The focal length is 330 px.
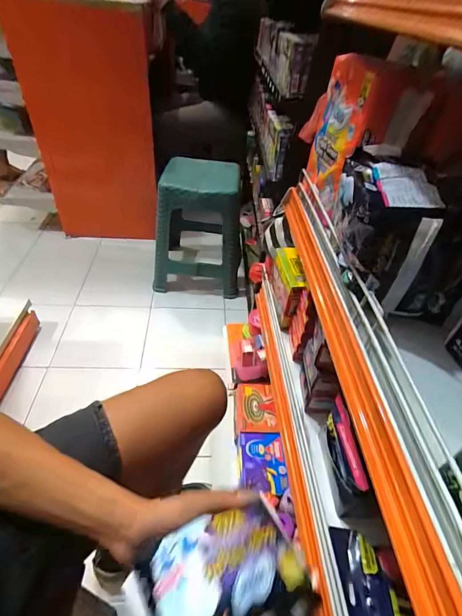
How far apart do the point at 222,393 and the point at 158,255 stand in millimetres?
967

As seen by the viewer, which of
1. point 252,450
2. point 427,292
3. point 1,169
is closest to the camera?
point 427,292

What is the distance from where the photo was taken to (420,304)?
317 millimetres

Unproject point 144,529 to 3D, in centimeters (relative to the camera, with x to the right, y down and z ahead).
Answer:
(-8.2, 21.1, 31.7)

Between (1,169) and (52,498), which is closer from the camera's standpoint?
(52,498)

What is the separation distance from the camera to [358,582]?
13.09 inches

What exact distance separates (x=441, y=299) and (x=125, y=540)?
379mm

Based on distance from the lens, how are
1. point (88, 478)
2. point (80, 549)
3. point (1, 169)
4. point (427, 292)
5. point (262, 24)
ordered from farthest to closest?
point (1, 169)
point (262, 24)
point (80, 549)
point (88, 478)
point (427, 292)

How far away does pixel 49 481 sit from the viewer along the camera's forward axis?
33.5 centimetres

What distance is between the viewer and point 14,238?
5.594 feet

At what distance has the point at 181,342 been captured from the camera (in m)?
1.288

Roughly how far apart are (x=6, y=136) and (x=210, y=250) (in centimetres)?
100.7

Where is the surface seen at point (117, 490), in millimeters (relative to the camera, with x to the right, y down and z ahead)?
(-116, 185, 338)

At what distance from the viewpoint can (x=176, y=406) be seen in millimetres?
509

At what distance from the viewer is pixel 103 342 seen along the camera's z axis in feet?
4.126

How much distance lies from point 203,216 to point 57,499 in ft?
4.689

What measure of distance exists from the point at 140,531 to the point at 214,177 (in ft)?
3.791

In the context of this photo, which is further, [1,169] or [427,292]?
[1,169]

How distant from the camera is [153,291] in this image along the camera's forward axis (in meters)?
1.393

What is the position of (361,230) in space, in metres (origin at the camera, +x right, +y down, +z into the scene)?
(0.116, -0.068, 0.293)

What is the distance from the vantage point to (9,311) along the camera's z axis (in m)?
1.141

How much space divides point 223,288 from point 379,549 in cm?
116.0

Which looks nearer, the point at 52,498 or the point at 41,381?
the point at 52,498
